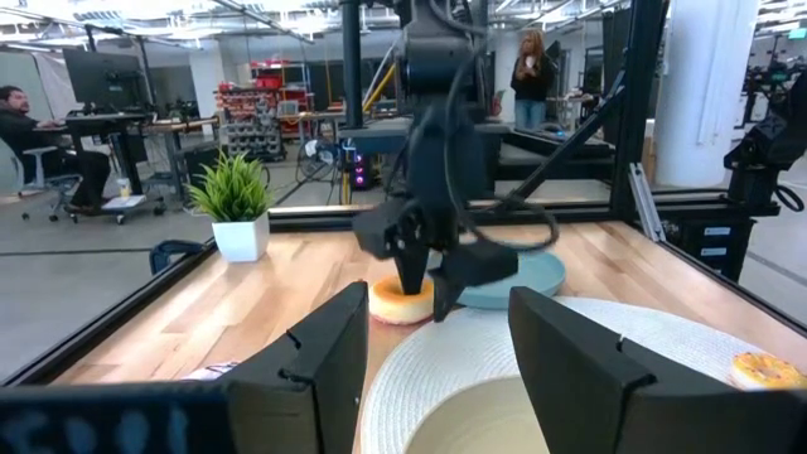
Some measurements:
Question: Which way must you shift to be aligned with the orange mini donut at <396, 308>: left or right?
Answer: left

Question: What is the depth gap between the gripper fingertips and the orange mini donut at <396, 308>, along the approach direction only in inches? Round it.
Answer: 11

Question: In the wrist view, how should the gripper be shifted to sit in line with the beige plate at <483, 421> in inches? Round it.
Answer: 2 to the right / 7 down

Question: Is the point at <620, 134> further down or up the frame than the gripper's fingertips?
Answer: up

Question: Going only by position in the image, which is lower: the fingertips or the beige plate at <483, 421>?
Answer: the beige plate at <483, 421>

